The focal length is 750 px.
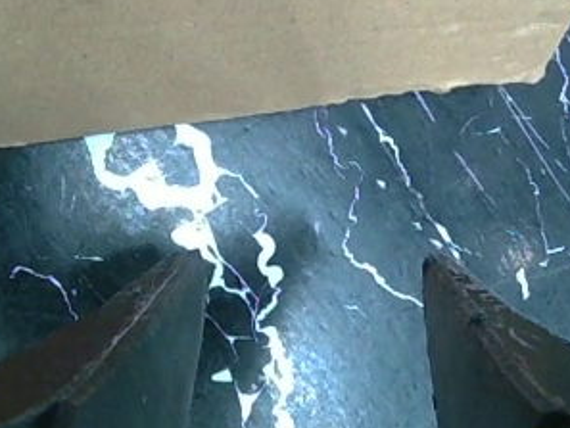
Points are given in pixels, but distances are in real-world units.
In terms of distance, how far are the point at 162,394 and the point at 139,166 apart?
7.0 centimetres

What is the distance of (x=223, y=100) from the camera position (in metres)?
0.170

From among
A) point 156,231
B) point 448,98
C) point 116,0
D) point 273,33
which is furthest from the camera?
point 448,98

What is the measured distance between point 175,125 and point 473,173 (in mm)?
82

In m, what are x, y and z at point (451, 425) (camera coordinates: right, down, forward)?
(0.027, 0.033, 0.119)

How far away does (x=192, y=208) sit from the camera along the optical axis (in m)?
0.177

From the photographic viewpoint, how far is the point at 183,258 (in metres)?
0.145

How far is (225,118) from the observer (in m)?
0.178

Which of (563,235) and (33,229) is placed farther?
(563,235)

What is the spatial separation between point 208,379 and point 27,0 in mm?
95

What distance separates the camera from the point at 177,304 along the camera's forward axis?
12.6cm

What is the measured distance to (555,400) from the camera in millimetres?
77

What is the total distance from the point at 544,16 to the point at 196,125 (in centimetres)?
8.7

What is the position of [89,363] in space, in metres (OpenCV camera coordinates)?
(-0.023, 0.018, 0.091)

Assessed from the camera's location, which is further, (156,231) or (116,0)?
(156,231)

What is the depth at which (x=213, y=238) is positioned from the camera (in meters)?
0.178

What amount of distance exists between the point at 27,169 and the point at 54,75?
2.9 centimetres

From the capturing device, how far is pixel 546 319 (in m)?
0.211

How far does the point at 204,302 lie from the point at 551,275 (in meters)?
0.104

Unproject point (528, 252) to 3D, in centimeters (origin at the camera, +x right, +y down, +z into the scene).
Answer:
(6.9, 1.1, 20.8)

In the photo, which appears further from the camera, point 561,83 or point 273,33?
point 561,83

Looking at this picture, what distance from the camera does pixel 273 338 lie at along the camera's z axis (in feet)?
0.605

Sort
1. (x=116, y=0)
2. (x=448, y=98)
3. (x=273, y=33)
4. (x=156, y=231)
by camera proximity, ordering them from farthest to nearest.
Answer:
(x=448, y=98)
(x=156, y=231)
(x=273, y=33)
(x=116, y=0)
